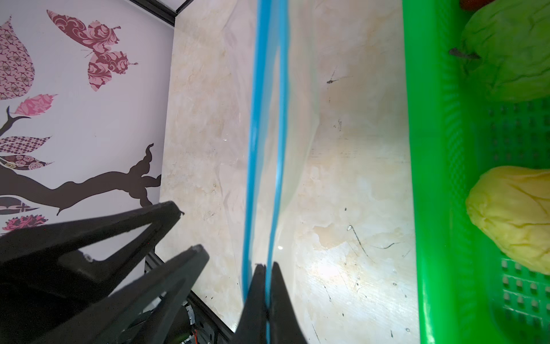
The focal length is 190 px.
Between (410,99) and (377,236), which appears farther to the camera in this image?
(377,236)

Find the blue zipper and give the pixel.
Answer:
(278, 149)

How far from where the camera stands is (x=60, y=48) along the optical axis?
0.48m

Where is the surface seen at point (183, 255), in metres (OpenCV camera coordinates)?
(-0.045, 0.046, 0.103)

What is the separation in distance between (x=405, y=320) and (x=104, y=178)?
2.369 feet

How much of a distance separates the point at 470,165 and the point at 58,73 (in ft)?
2.59

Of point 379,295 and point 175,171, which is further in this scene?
point 175,171

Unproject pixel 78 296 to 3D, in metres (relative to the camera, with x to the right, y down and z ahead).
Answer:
(-0.117, 0.078, 0.120)

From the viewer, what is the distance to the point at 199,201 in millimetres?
456

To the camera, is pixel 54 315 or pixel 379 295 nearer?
pixel 54 315

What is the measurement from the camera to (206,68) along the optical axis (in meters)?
0.47

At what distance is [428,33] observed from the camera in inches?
4.84

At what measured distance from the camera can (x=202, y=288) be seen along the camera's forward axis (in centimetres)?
42.6

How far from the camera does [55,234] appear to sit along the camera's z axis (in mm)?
101

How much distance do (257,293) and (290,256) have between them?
0.23m

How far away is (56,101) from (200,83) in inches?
14.21

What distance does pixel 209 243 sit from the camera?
420 millimetres

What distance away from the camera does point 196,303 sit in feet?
1.39

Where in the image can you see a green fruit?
[506, 50]
